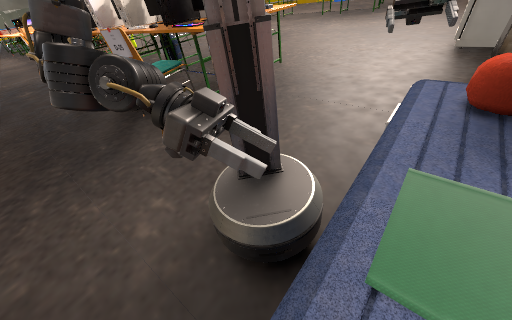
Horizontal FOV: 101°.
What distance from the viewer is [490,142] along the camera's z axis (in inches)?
31.59

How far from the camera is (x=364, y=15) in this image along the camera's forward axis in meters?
5.902

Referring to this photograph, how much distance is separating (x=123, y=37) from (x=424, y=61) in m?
3.325

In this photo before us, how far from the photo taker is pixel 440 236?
0.554 meters

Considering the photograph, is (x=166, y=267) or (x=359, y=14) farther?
(x=359, y=14)

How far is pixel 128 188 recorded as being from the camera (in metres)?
1.487

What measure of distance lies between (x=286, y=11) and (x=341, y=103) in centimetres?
949.4

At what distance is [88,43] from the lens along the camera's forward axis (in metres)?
0.449

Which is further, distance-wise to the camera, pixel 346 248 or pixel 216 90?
pixel 216 90

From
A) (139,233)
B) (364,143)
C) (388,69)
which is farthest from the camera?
(388,69)

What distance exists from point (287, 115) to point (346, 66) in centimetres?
151.2

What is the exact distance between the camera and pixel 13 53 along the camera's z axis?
10.202 m

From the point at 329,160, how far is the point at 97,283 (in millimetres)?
1447

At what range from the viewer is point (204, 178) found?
1467mm

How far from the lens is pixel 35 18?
39.2 centimetres

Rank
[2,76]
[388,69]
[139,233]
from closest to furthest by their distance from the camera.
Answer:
[139,233] → [388,69] → [2,76]

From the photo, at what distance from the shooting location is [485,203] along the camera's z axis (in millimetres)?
610

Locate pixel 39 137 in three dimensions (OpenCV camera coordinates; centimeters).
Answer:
(-239.8, -24.9, 234.1)

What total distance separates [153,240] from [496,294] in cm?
126.9

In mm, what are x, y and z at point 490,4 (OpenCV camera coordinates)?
(2740, -1817, 2470)

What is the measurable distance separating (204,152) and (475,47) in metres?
4.177

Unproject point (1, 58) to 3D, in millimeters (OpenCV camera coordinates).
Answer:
(-11138, -4442, 9250)

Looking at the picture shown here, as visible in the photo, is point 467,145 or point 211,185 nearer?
point 467,145
